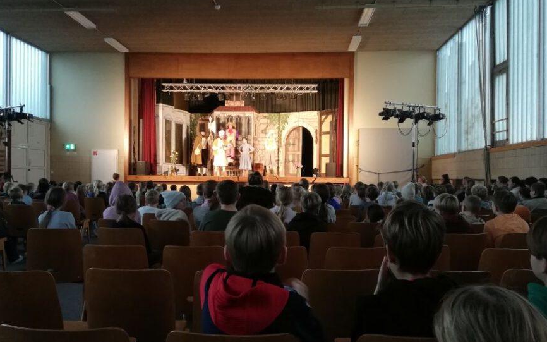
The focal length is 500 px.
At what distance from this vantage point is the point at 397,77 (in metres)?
15.6

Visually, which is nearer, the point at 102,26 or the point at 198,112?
the point at 102,26

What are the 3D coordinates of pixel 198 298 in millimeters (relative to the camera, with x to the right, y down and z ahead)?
(-342, 582, 2273)

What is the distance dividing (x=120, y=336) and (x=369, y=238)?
357 centimetres

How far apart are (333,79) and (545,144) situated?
9.60 m

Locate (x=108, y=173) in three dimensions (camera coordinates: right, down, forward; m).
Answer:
(-5.21, 0.08, 15.74)

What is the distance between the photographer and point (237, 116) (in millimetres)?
18809

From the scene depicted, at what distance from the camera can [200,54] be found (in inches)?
615

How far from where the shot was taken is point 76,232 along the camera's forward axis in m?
3.71

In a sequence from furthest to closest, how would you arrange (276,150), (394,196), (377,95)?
(276,150), (377,95), (394,196)

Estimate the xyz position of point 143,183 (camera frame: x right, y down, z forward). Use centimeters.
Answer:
(-299, 29, 1146)

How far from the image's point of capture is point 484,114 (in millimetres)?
11441

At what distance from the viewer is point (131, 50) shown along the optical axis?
15.6m

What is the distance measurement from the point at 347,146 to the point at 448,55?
3.91 metres

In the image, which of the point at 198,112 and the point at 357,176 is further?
the point at 198,112

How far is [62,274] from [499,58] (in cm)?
1046

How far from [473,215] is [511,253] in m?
1.74

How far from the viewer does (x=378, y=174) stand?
1537 centimetres

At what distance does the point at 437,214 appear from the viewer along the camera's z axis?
180 cm

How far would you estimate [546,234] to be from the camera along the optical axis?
1.60 meters

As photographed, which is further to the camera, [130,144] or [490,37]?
[130,144]

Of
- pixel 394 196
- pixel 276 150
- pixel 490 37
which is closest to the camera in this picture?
pixel 394 196

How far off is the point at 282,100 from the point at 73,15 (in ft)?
29.3
